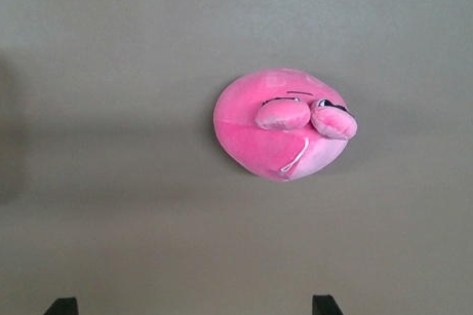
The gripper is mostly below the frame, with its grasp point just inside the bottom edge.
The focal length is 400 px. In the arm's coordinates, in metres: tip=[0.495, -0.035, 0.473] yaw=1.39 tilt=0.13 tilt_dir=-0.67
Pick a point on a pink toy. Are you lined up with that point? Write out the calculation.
Pink toy: pixel (284, 124)
Where the gripper would land: (227, 140)
Error right in the picture ≈ 0.065 m
Error up in the picture ≈ 0.034 m
Picture right, in the arm's axes = (cos(yaw), sin(yaw)) = (cos(1.39), sin(1.39)) = (0.180, 0.984)
Picture up, in the arm's axes = (-sin(yaw), cos(yaw)) = (-0.984, 0.180)
Move = error right × picture right + error up × picture up = 0.065 × (0.180, 0.984) + 0.034 × (-0.984, 0.180) = (-0.022, 0.070) m
Target = tip + move = (0.495, -0.035) + (-0.022, 0.070) = (0.473, 0.035) m
Length of the move = √((-0.022)² + 0.070²) = 0.073 m
Lined up (within 0.02 m)? 0.073 ≥ 0.02, so no
